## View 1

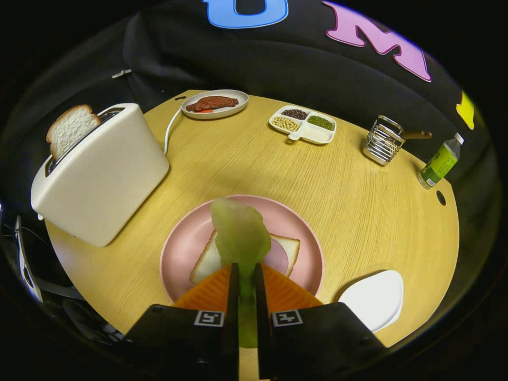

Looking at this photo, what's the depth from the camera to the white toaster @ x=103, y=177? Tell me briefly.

Roughly 15.5 centimeters from the viewpoint.

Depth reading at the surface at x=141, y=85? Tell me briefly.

Somewhere near 57.0 centimeters.

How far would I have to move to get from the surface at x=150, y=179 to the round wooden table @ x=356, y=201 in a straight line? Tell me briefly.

About 34.3 centimeters.

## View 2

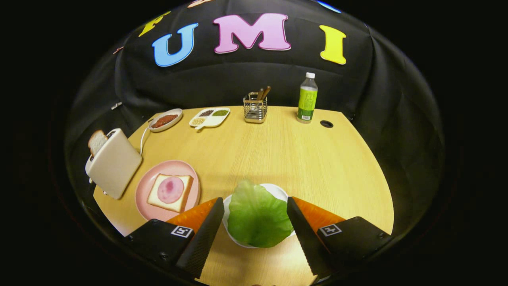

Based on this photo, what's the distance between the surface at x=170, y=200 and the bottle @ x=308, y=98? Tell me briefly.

Straight line: 50.6 centimeters.

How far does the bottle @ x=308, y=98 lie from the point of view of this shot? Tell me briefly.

It's about 38.2 centimeters away.

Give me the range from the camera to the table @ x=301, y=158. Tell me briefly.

32.5 centimeters or so.

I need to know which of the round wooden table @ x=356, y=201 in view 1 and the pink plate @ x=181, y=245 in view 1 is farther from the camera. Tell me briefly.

The round wooden table is more distant.

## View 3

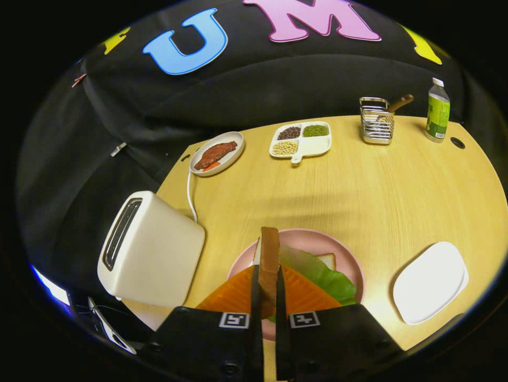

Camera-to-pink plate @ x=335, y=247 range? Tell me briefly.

That's 20.8 centimeters.

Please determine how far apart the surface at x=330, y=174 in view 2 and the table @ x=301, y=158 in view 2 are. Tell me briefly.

~9.0 centimeters

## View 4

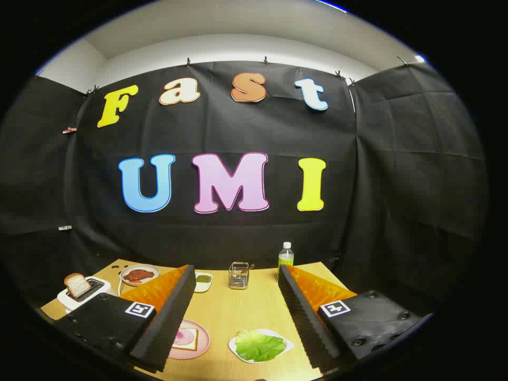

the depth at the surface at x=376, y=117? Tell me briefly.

That's 74.6 centimeters.

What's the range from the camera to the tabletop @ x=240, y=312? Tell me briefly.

Looks like 43.0 centimeters.

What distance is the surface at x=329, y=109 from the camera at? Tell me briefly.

That's 85.4 centimeters.

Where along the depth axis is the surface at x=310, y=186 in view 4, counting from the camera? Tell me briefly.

85.0 centimeters or so.

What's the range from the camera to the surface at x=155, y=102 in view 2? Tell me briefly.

Looks like 63.5 centimeters.

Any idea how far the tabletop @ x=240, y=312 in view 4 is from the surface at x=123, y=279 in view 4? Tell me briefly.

About 53.3 centimeters.

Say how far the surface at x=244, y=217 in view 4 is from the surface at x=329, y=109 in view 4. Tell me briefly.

Somewhere around 86.3 centimeters.

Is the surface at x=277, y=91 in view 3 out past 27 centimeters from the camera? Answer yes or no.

Yes

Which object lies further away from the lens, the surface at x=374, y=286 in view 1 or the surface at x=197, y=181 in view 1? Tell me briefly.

It would be the surface at x=197, y=181 in view 1.

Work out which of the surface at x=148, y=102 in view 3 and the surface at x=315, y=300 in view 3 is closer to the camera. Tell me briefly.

The surface at x=315, y=300 in view 3 sits closer.

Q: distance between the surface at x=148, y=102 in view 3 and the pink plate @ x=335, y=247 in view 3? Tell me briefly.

It comes to 88.4 centimeters.

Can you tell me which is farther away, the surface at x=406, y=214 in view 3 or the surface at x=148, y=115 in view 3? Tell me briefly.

The surface at x=148, y=115 in view 3 is deeper.

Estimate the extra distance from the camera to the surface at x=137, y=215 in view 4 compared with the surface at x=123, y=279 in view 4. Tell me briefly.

Depth difference is 24.7 centimeters.

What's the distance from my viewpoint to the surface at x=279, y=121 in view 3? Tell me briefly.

About 58.2 centimeters from the camera.

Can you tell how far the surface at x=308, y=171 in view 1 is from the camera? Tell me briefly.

Its depth is about 30.1 centimeters.

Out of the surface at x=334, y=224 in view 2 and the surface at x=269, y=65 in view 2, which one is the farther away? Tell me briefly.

It would be the surface at x=269, y=65 in view 2.

